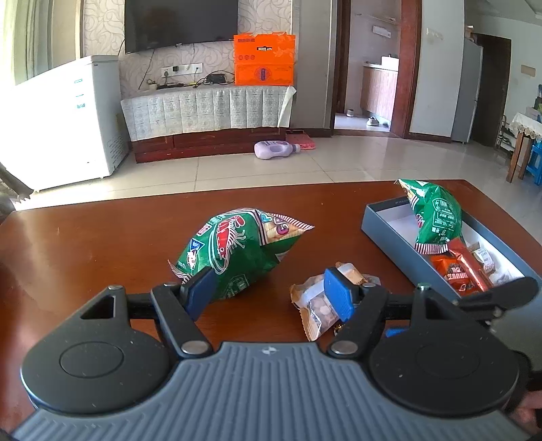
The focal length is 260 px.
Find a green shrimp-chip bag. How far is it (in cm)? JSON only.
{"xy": [236, 249], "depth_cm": 22.0}
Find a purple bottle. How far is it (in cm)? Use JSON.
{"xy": [274, 149], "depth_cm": 173.9}
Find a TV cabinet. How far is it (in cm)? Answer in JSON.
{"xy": [206, 112], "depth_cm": 163.3}
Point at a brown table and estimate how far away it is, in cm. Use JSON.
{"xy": [101, 237], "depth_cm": 32.8}
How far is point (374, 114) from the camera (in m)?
3.17
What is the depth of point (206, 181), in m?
1.48
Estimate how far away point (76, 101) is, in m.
1.16
